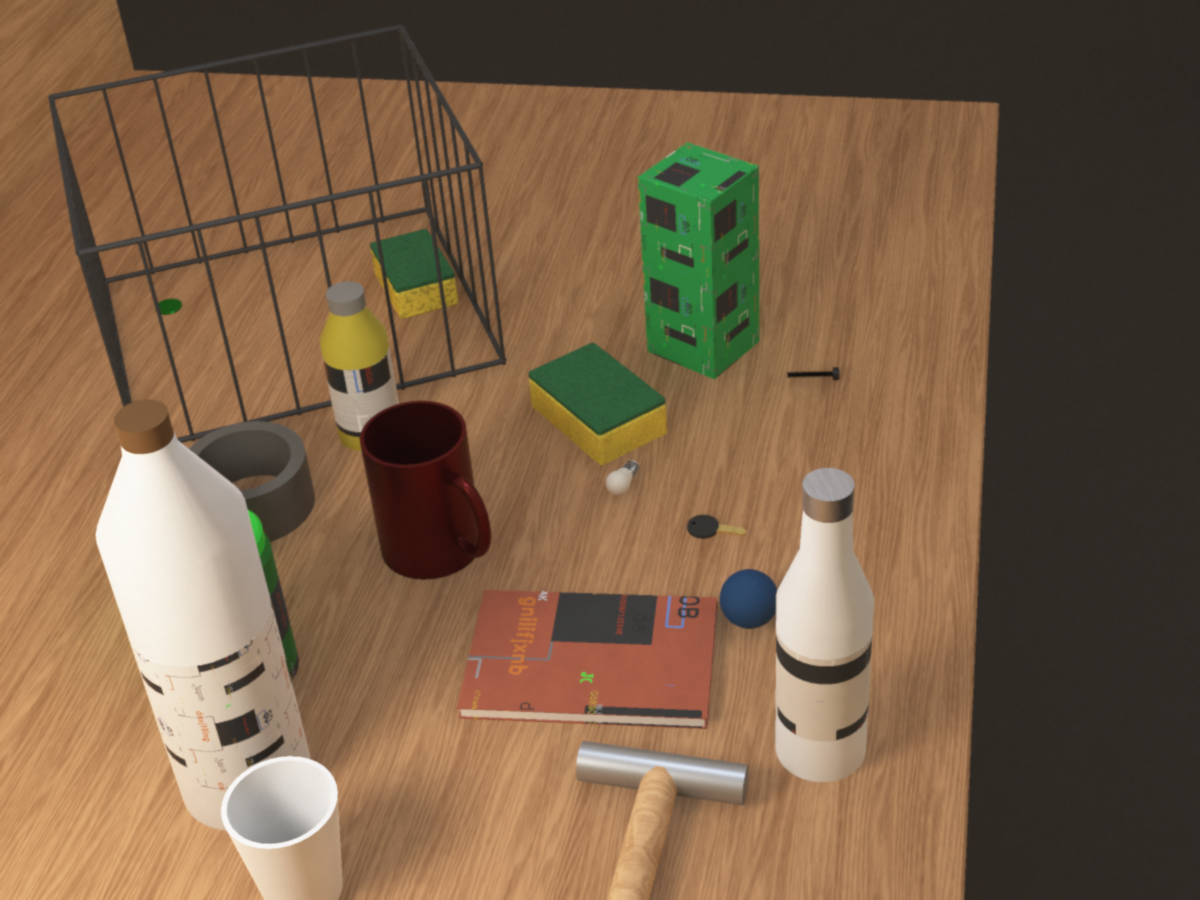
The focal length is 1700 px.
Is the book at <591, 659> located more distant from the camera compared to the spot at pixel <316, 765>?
Yes
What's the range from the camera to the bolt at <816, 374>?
1.45 m
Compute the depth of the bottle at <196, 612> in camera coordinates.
0.99 m
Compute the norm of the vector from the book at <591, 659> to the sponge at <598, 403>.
0.26 m
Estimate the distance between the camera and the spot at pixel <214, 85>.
1.96 m
